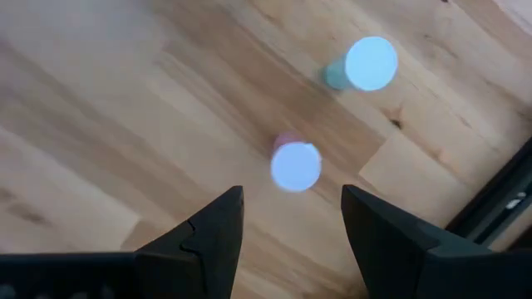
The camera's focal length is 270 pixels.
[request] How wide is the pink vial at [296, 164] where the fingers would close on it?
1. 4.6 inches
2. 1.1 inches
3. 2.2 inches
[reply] 2. 1.1 inches
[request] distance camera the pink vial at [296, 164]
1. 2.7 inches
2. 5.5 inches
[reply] 2. 5.5 inches
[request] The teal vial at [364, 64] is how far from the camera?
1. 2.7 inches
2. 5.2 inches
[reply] 2. 5.2 inches
